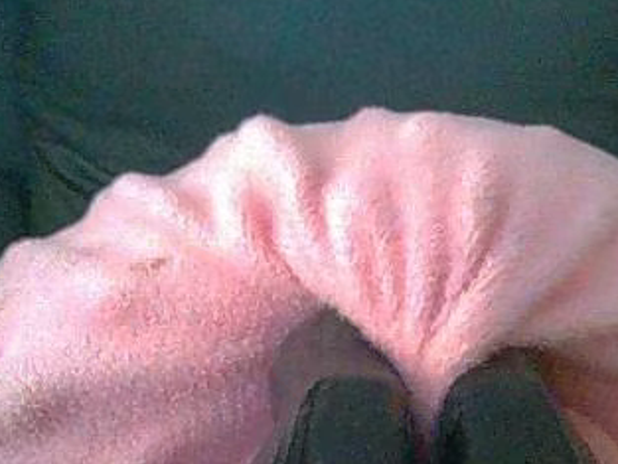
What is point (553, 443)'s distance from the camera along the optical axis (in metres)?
0.071

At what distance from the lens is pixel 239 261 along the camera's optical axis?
10.7 centimetres

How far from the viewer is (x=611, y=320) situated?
0.096 meters

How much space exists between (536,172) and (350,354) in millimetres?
35

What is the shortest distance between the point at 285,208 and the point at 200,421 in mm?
30

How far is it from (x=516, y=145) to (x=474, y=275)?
0.96 inches

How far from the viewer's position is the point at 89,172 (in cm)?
67.9

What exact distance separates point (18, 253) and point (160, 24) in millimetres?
525

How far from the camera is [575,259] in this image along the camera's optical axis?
9.7 centimetres

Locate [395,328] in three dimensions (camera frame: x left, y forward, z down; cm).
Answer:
(-1.0, 9.3, 1.1)

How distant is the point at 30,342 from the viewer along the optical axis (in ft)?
0.361

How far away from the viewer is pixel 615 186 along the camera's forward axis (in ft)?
0.354

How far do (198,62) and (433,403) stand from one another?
560mm

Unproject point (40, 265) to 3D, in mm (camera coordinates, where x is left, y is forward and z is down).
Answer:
(39, 120, 5)

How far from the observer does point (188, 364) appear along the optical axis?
10.4 cm

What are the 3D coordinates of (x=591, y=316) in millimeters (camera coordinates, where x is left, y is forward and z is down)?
(-34, 95, 10)

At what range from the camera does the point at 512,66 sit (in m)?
0.589

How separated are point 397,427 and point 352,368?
17 mm
